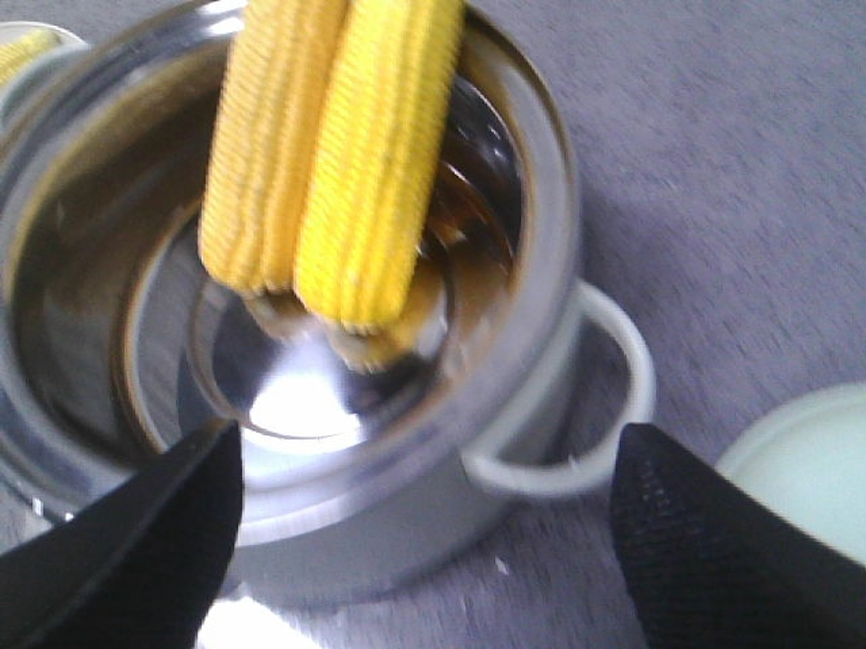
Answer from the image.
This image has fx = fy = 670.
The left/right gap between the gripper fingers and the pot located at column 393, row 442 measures 1.2 cm to the left.
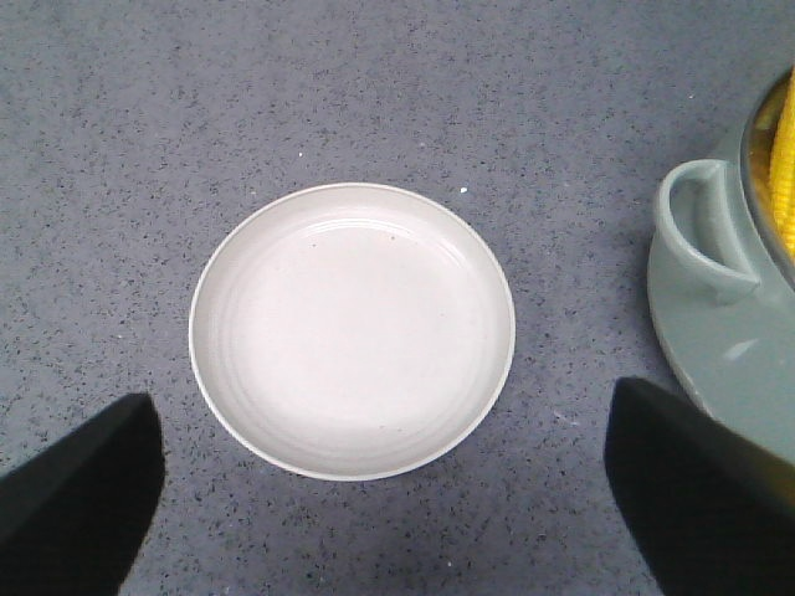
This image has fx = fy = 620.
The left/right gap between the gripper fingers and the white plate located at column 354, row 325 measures 1.4 cm to the left.
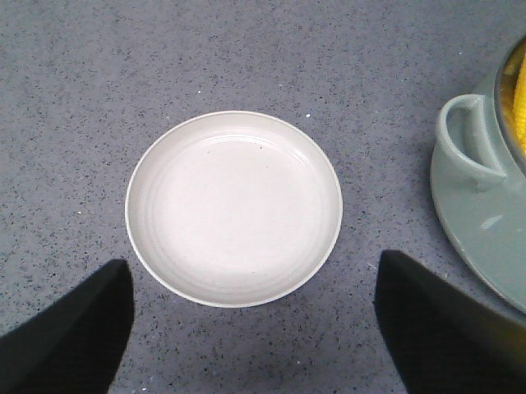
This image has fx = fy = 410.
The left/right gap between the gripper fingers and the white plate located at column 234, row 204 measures 1.4 cm to the left.
